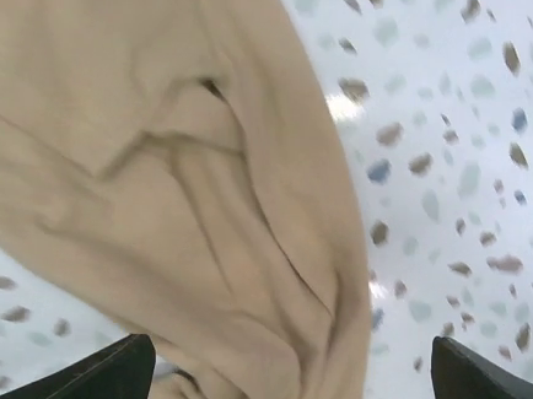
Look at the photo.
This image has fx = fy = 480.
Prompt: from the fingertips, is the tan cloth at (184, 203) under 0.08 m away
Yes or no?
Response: No.

